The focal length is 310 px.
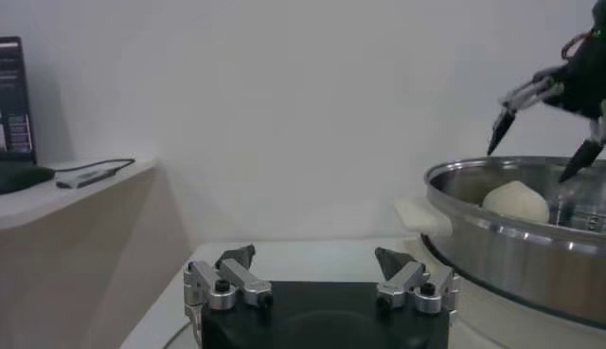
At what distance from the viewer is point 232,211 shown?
0.721m

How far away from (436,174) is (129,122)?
63.6 centimetres

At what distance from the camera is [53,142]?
705mm

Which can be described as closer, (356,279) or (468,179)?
(468,179)

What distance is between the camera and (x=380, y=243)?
26.74 inches

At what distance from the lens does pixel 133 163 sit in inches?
24.47

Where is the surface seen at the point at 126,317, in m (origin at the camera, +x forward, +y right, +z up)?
(0.814, -0.470, -0.372)

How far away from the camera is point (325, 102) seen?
0.650m

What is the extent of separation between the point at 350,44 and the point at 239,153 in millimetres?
325

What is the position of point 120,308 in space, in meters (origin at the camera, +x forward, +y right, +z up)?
(0.809, -0.482, -0.347)

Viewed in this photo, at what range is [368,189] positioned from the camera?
0.690 meters

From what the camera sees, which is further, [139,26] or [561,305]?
[139,26]

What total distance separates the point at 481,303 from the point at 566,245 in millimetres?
96

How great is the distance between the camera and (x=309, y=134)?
0.668 m

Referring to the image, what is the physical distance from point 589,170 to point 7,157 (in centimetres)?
102.6

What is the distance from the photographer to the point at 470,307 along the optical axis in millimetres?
306

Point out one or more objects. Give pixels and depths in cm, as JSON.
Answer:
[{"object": "steamer", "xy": [492, 242], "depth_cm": 26.9}]
